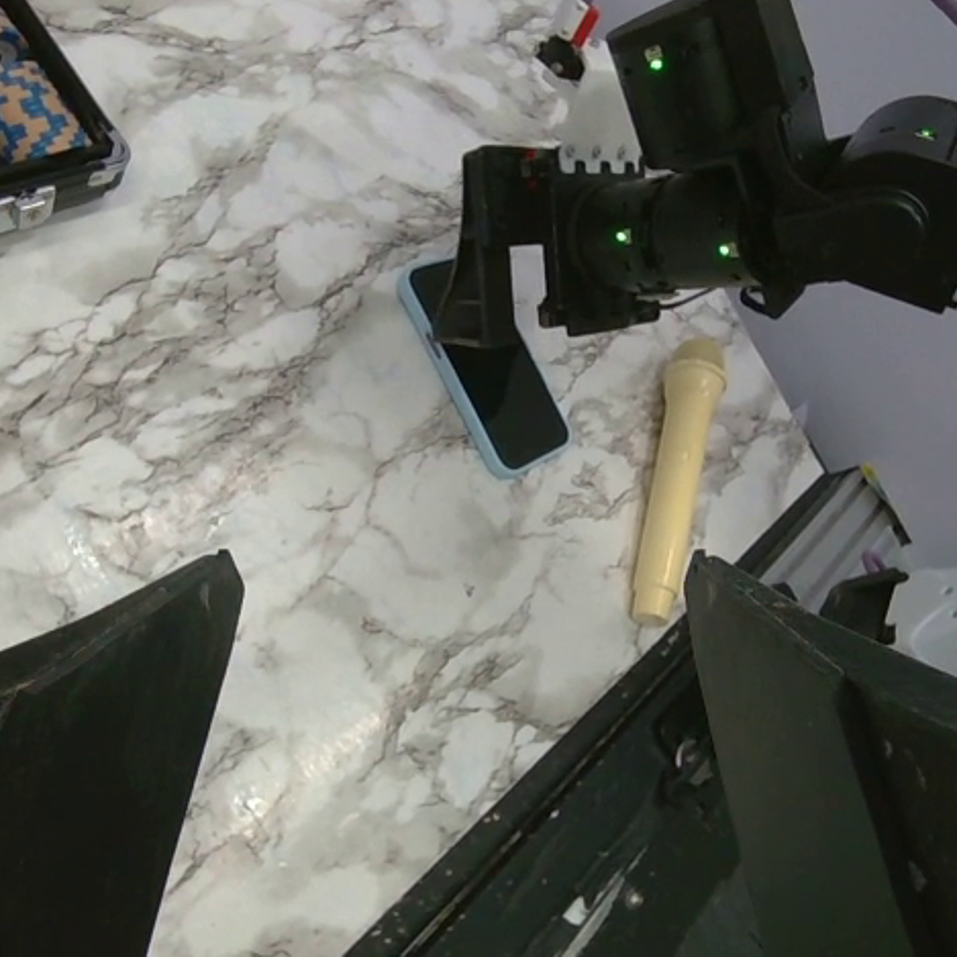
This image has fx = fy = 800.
How far forward of the tool tip is the blue case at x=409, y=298, along the tool axis?
[A] 482 mm
[B] 232 mm
[C] 334 mm
-> C
Measured only along the gripper's pointing direction, how far away from the fingertips is the phone?
[A] 424 mm
[B] 602 mm
[C] 209 mm
[D] 298 mm
-> D
How far must the arm move sideways so the gripper is aligned with the phone? [mm]
-> Right: 10 mm.
For alignment with the blue case, what lateral step should the arm take?
[A] right: 47 mm
[B] left: 47 mm
-> B
